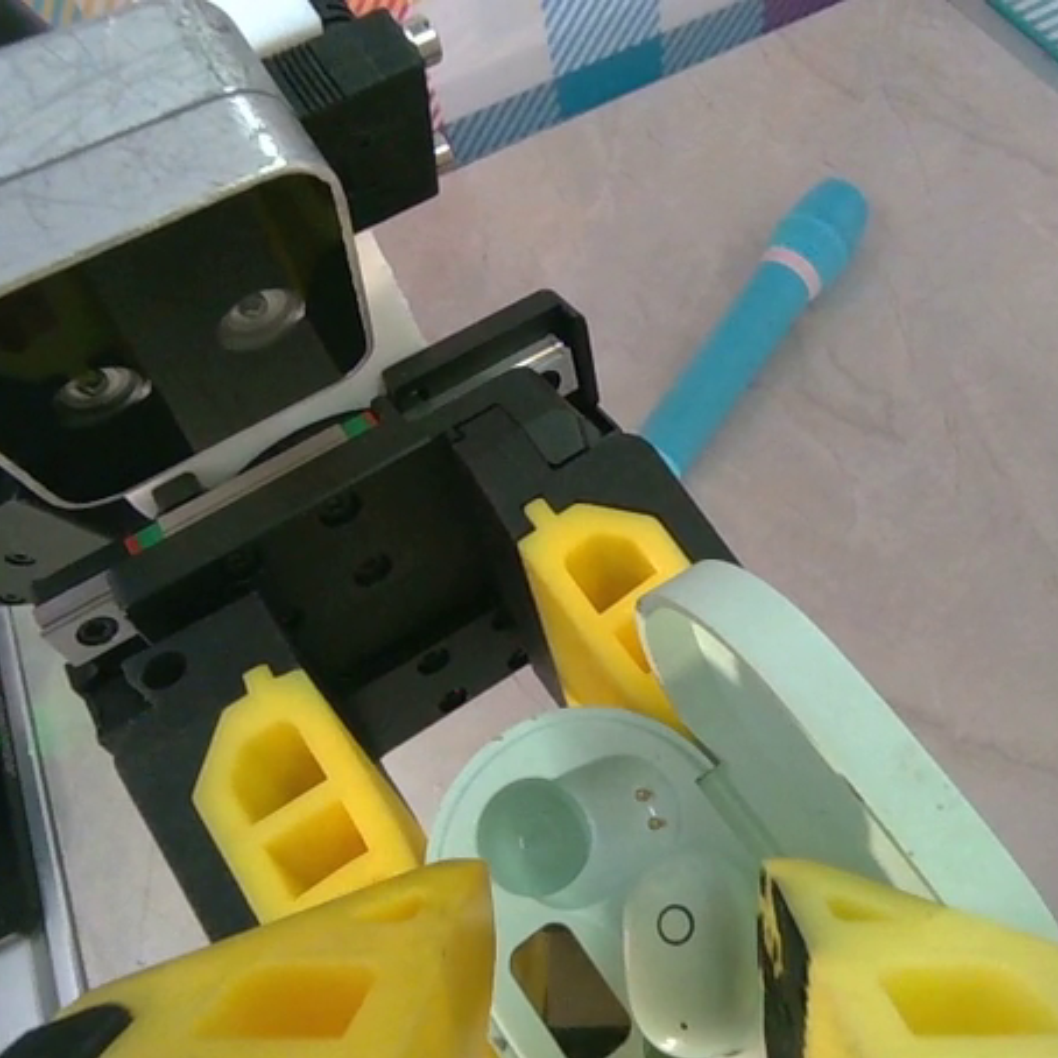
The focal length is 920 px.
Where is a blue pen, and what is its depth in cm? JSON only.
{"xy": [821, 231], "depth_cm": 50.0}
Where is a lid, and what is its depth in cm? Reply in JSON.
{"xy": [821, 774], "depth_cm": 8.5}
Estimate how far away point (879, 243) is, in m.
0.545
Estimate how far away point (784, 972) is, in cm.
8.1
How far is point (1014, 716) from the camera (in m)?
0.415
